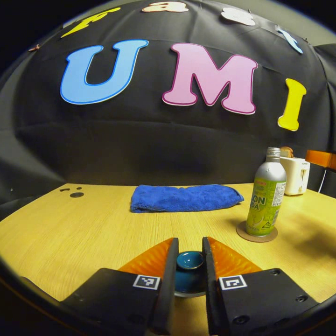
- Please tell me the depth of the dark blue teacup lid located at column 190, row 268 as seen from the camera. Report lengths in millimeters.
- Around 95 millimeters.
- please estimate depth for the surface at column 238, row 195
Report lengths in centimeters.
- Roughly 42.9 centimeters from the viewpoint.
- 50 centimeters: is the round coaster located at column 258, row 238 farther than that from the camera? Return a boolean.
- False
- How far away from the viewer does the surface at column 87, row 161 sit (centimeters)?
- It's roughly 52.1 centimeters from the lens.
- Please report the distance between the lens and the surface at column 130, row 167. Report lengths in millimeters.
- Maybe 550 millimeters.
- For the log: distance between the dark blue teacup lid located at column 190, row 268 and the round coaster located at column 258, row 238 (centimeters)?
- Roughly 21.7 centimeters in a straight line.
